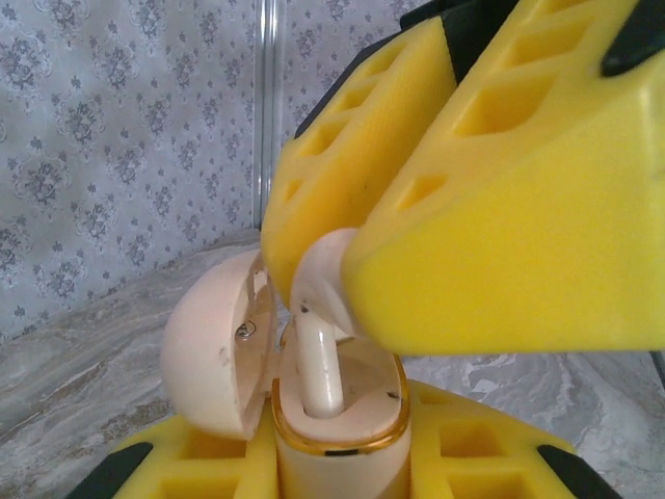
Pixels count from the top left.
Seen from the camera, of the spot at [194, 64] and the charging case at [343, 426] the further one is the spot at [194, 64].
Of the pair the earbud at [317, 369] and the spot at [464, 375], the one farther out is the spot at [464, 375].
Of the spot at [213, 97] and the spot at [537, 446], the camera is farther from the spot at [213, 97].
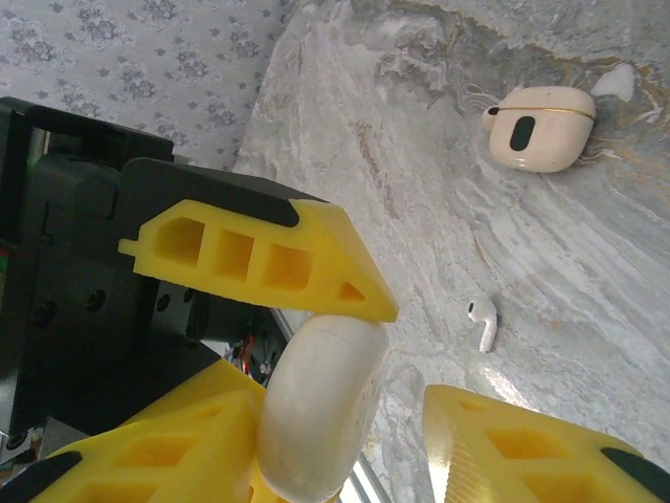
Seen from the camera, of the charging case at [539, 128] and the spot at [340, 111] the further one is the spot at [340, 111].
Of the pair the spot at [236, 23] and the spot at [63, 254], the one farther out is the spot at [236, 23].
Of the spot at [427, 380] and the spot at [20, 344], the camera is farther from the spot at [427, 380].
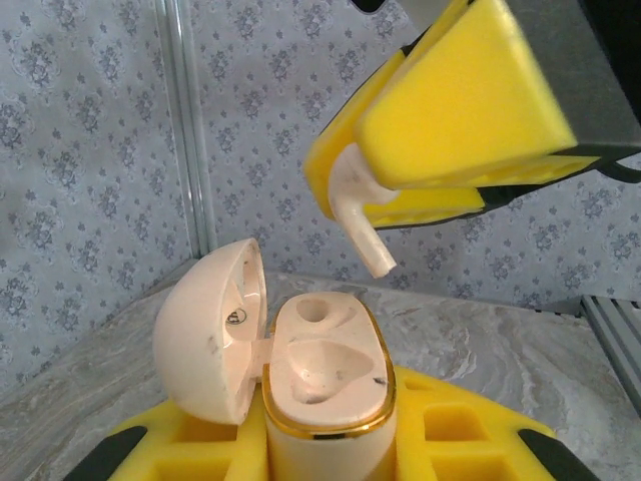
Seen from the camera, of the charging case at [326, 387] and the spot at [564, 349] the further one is the spot at [564, 349].
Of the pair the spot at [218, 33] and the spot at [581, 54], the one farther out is the spot at [218, 33].
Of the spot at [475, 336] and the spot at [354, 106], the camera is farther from the spot at [475, 336].
